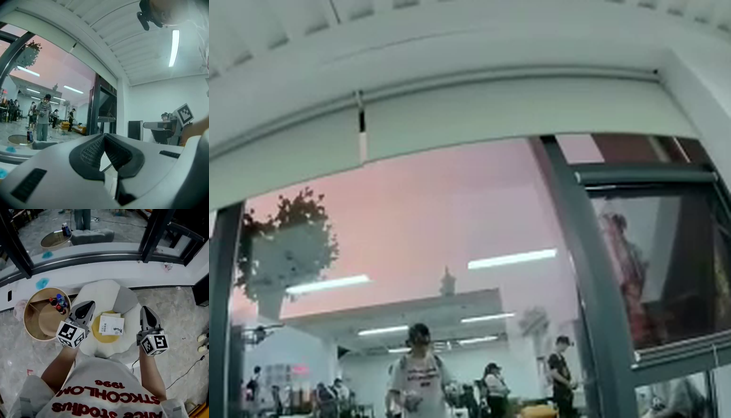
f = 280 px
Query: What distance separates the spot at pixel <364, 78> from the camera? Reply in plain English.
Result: From the lens, the spot at pixel <364, 78> is about 1.59 m away.
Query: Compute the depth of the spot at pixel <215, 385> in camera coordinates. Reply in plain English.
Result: The camera is separated from the spot at pixel <215, 385> by 0.79 m.
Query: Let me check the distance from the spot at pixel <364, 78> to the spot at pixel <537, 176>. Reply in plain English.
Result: The distance of the spot at pixel <364, 78> from the spot at pixel <537, 176> is about 1.08 m.
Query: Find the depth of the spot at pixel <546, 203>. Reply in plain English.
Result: The camera depth at the spot at pixel <546, 203> is 1.53 m.
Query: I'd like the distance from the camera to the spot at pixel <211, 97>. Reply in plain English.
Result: The photo places the spot at pixel <211, 97> at a depth of 1.36 m.
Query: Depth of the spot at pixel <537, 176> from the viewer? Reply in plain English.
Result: The camera is separated from the spot at pixel <537, 176> by 1.67 m.
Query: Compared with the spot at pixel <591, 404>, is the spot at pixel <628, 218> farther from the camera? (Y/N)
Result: Y
